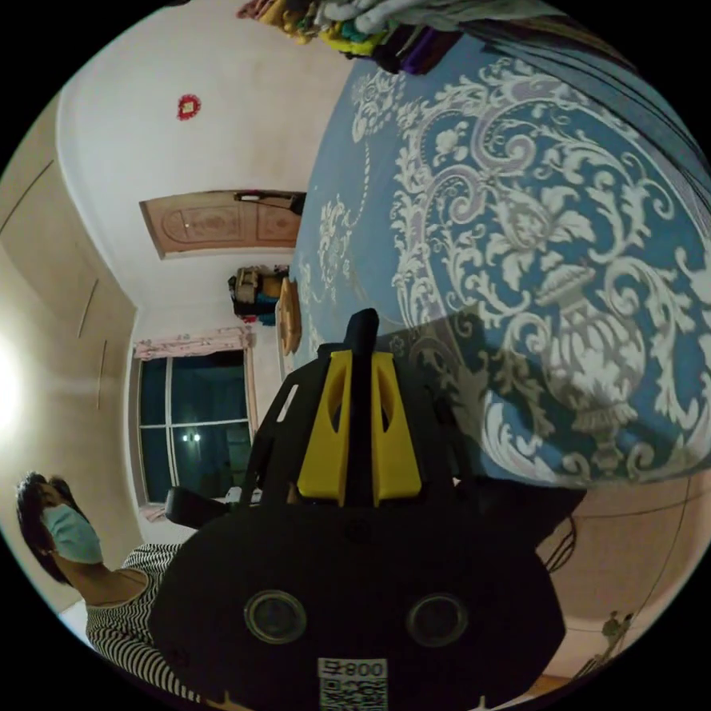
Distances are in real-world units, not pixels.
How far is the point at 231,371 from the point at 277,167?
2972 millimetres

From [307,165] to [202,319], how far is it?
2.79m

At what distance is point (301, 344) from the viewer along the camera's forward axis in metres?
1.09

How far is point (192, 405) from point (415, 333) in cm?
397.5

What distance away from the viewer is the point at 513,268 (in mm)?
134

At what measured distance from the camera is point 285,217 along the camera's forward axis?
7.812 ft

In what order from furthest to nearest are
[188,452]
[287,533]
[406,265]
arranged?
[188,452], [406,265], [287,533]

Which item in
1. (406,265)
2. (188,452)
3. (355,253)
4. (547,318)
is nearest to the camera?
(547,318)

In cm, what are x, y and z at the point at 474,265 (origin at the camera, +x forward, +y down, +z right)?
(16.8, -7.7, 10.1)

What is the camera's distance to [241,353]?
3485 millimetres

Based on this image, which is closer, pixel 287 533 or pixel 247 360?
pixel 287 533

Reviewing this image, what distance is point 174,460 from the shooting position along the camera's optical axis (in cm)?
267.3

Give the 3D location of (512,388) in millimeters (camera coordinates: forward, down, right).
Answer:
(141, 23, 115)

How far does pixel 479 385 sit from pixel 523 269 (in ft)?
0.32

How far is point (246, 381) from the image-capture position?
3277mm

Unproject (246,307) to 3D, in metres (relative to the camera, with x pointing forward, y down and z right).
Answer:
(3.002, -0.695, -1.562)

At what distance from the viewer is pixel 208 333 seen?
10.373 ft

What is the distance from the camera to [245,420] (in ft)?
10.60

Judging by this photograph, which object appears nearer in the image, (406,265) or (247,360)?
(406,265)

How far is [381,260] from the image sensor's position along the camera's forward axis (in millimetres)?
318

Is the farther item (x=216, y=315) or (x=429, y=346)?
(x=216, y=315)

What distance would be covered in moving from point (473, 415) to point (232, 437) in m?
3.76

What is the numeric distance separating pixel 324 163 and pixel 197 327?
3595mm
